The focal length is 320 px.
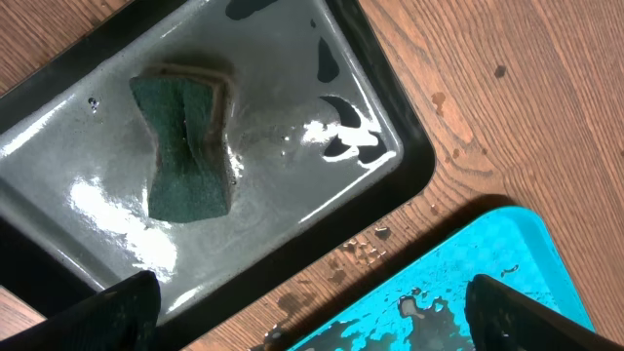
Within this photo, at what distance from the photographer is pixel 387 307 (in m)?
0.294

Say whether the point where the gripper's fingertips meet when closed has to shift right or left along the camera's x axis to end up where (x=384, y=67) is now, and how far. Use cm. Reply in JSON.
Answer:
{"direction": "right", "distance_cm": 4.5}

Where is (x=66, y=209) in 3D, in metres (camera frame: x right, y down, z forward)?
(-0.171, 0.023, 0.217)

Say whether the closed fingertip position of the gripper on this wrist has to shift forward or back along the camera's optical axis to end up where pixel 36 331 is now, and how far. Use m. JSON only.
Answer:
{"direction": "back", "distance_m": 0.036}

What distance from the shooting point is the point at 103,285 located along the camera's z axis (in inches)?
9.41

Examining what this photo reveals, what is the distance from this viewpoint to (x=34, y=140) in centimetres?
20.0

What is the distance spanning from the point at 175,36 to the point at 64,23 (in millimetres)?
65

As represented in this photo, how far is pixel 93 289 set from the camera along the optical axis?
0.235 m

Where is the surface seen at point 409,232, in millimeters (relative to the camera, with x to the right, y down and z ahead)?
(84, 49, 276)

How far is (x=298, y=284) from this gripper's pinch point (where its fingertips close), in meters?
0.189

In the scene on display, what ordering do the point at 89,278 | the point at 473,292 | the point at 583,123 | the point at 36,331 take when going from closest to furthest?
1. the point at 36,331
2. the point at 473,292
3. the point at 89,278
4. the point at 583,123

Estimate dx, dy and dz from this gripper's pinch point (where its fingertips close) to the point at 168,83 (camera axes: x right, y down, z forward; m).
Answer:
(-0.079, -0.085, 0.079)

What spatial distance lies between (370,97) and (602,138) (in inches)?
8.77

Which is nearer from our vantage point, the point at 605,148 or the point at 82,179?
the point at 82,179

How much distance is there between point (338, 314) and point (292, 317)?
42 mm

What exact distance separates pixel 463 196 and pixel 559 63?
0.417ft

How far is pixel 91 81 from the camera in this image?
194 mm

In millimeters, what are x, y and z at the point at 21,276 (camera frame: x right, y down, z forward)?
(-186, 64, 201)

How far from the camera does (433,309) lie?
0.303 metres

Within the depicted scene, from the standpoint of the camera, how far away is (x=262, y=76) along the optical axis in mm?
211

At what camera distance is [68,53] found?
0.162 m

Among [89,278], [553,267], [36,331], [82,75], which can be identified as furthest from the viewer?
[553,267]

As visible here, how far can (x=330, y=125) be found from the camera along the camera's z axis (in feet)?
0.748

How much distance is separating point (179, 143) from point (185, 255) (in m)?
0.100

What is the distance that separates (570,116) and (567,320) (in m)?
0.270

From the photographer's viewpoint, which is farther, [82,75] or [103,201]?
[103,201]

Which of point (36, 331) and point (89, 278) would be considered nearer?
point (36, 331)
